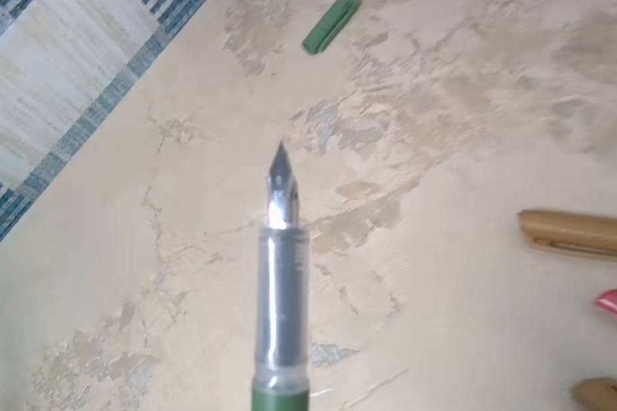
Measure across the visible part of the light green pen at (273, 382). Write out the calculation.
Real size ≈ 1.1 cm
Opposite edges: (252, 382), (308, 383)
Size in pixels = √((308 − 252)² + (383 − 382)²) = 56 px
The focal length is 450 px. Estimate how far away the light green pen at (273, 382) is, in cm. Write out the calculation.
Depth = focal length × real size / size in pixels = 450 × 1.1 / 56 = 8.8 cm
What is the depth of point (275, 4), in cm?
41.9
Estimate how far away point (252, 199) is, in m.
0.322
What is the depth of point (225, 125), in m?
0.375
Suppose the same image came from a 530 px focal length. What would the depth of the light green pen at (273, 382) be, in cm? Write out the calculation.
Depth = focal length × real size / size in pixels = 530 × 1.1 / 56 = 10.4 cm
